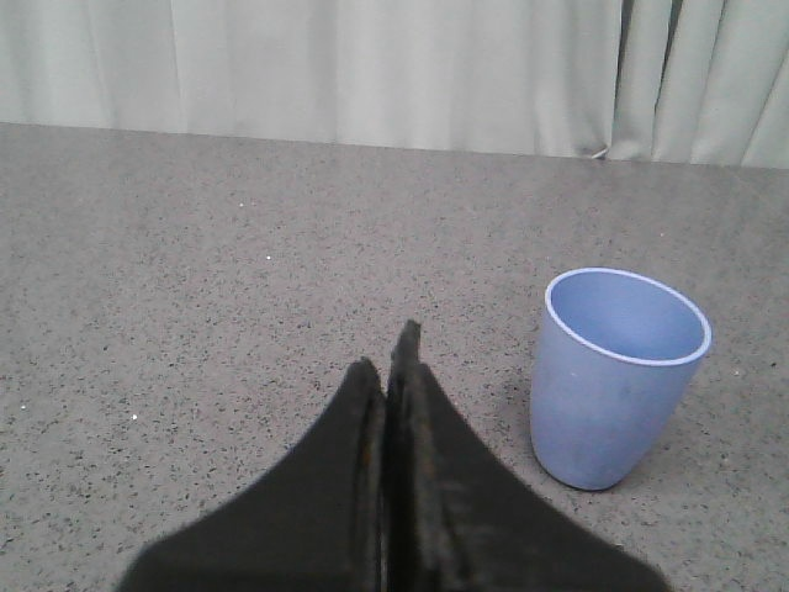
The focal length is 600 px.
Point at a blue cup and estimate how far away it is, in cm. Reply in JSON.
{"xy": [604, 406], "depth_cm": 28.8}
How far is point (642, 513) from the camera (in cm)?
32.8
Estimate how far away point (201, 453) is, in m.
0.34
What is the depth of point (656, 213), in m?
0.65
